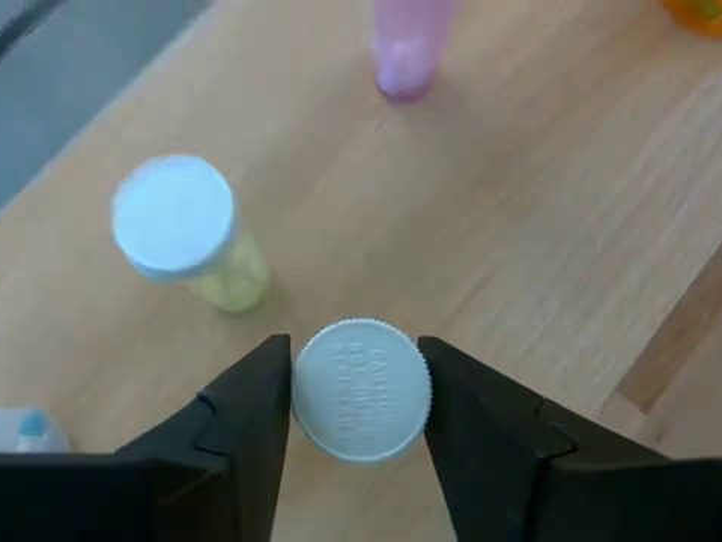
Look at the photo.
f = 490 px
what depth is the spot at (680, 143) at It's about 16.7 centimetres away.
does the camera sit more than 13 centimetres from the spot at (354, 178)
Write 1 for yes and 0 for no. 1
Calculate the distance from the spot at (680, 143) to the spot at (719, 440). Roughly 20.0 centimetres in a straight line.
closer one? the spot at (238, 199) / the spot at (719, 440) the spot at (238, 199)
Tell me how far into the scene the spot at (572, 240) sits, measured from the camera. Its depth is about 15.9 centimetres.
How far away does the spot at (104, 298) sit from the point where this was shot? It's 15.5 centimetres away.
